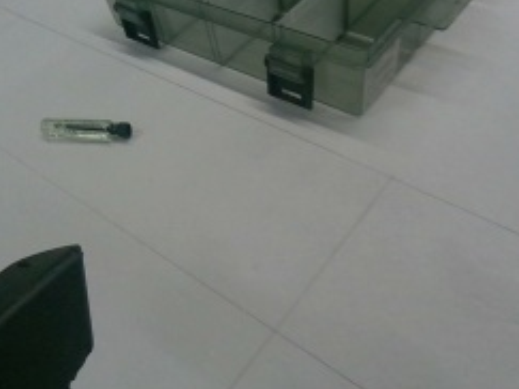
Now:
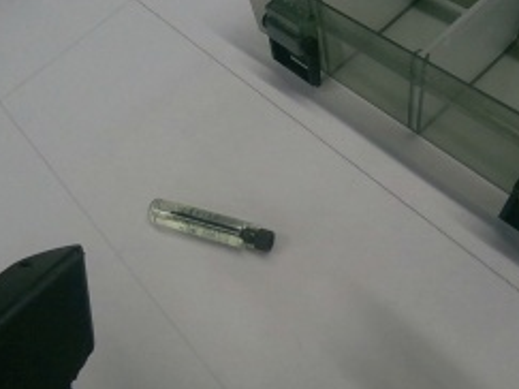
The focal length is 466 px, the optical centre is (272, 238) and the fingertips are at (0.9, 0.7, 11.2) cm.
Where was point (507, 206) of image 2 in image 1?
[269, 85]
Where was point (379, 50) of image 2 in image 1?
[182, 5]
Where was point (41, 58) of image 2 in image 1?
out of view
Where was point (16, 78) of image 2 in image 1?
out of view
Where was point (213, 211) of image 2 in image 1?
[86, 119]
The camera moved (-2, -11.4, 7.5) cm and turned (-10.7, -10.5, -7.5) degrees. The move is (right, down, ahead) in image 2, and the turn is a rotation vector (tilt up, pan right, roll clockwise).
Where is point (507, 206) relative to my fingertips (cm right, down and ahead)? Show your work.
Match in image 1: (269, 85)
Lens distortion: small
With the camera's turn undone = (269, 85) rotated by (10.7, 10.5, 7.5) degrees = (387, -16)
Shift in y = -16 - 206 = -222 px
Pixels from centre = -16 - 238 = -254 px
Depth = (focal length · move down - pixels from centre · move ahead) / shift = (466 · (-11.4) - (-254) · 7.5) / (-222) = (-5312.4 - (-1905)) / (-222) = -3407.4 / (-222) = 15.3 cm
Right of the camera = (x - centre x) · depth / focal length = (507 - 272) · 15.3 / 466 = 7.7 cm
Down from the camera = (y - centre y) · depth / focal length = (206 - 238) · 15.3 / 466 = -1.1 cm
Offset = (right, down, depth) - fingertips = (7.7, -1.1, 15.3) - (0.9, 0.7, 11.2) = (6.8, -1.8, 4.1) cm
If I closed now, would that point be between the fingertips? no
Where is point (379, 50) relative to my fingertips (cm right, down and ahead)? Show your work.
Match in image 1: (182, 5)
Lens distortion: small
With the camera's turn undone = (182, 5) rotated by (10.7, 10.5, 7.5) degrees = (303, -118)
Shift in y = -118 - 50 = -168 px
Pixels from centre = -118 - 238 = -356 px
Depth = (focal length · move down - pixels from centre · move ahead) / shift = (466 · (-11.4) - (-356) · 7.5) / (-168) = (-5312.4 - (-2670)) / (-168) = -2642.4 / (-168) = 15.7 cm
Right of the camera = (x - centre x) · depth / focal length = (379 - 272) · 15.7 / 466 = 3.6 cm
Down from the camera = (y - centre y) · depth / focal length = (50 - 238) · 15.7 / 466 = -6.3 cm
Offset = (right, down, depth) - fingertips = (3.6, -6.3, 15.7) - (0.9, 0.7, 11.2) = (2.7, -7.0, 4.5) cm
If I closed now, would that point be between the fingertips? no
